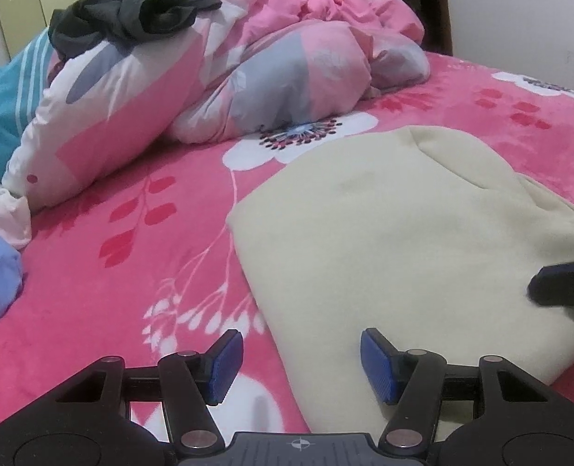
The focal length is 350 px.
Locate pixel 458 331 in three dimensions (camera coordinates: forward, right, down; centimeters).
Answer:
(13.9, 7.8, 4.4)

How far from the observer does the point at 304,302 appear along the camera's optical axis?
0.544 feet

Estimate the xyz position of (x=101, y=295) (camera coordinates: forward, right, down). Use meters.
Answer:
(0.298, -0.180, 0.057)

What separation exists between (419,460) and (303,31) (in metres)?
0.597

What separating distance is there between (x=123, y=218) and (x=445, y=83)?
2.106 feet

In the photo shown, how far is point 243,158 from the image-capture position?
490mm

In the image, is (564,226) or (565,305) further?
(564,226)

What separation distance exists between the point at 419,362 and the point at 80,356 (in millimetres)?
259

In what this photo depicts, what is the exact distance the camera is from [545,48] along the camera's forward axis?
43.42 inches

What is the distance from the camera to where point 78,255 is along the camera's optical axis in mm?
380

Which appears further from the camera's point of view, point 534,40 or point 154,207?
point 534,40

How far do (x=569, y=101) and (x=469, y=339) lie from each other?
64.8 cm

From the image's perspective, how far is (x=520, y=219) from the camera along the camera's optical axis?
17.6cm

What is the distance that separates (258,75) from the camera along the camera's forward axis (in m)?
0.500

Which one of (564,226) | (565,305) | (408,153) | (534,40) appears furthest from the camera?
(534,40)

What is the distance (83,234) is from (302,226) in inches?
14.71

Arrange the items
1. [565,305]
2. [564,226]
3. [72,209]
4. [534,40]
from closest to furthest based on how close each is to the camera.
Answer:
[565,305] < [564,226] < [72,209] < [534,40]

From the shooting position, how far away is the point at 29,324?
0.285 meters

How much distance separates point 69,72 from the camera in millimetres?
403

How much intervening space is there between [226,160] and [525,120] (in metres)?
0.467

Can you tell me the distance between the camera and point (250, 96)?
50.5 cm

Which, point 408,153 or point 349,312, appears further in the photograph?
point 408,153

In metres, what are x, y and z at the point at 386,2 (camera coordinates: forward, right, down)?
(0.858, 0.291, -0.710)
